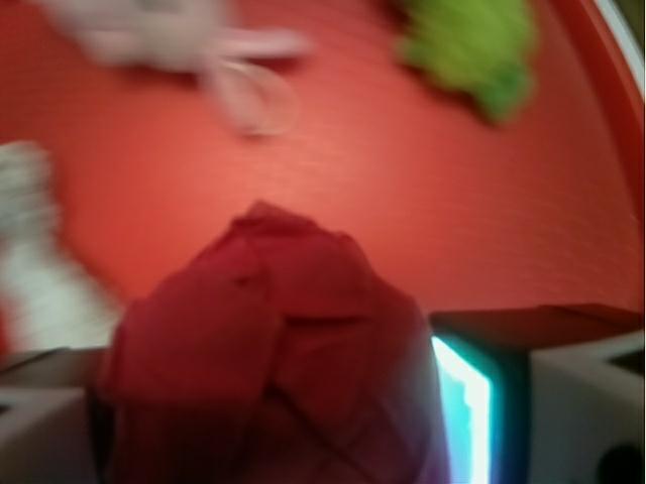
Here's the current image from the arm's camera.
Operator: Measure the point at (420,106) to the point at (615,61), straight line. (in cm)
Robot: 8.8 centimetres
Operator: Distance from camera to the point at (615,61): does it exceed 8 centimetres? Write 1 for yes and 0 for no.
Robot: 1
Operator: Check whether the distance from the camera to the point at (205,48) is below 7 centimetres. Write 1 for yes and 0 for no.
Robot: 0
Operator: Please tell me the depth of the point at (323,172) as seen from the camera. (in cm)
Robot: 13.7 centimetres
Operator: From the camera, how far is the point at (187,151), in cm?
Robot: 13.6 centimetres
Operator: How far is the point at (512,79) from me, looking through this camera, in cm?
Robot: 12.0 centimetres
